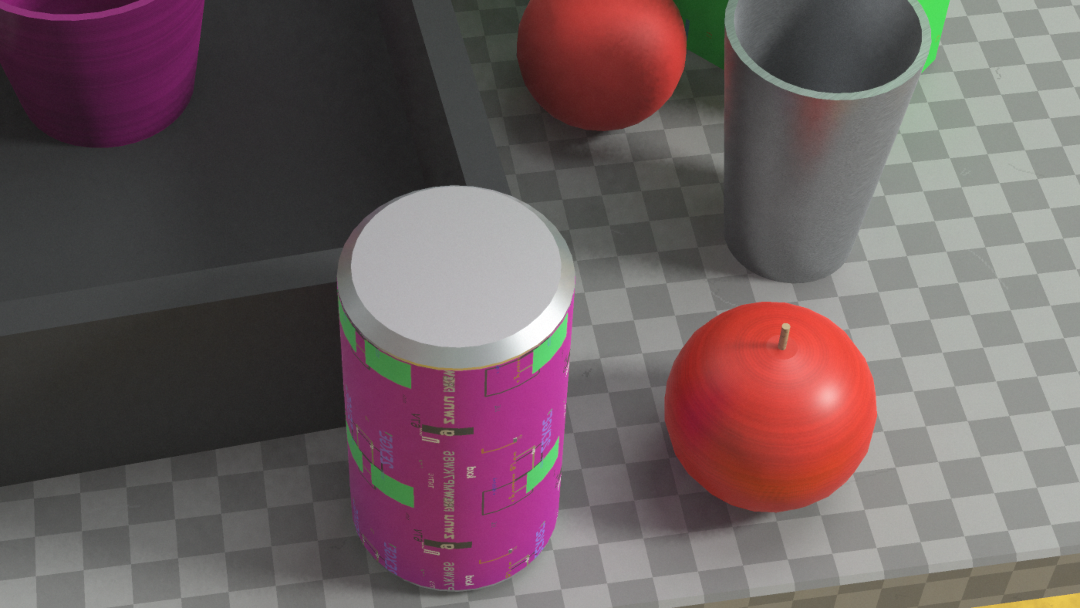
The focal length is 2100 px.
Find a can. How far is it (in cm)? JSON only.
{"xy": [455, 383], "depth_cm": 56.7}
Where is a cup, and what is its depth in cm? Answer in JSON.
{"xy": [808, 137], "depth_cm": 67.0}
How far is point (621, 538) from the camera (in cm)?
66.9
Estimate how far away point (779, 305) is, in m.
0.66
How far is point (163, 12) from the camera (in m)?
0.71
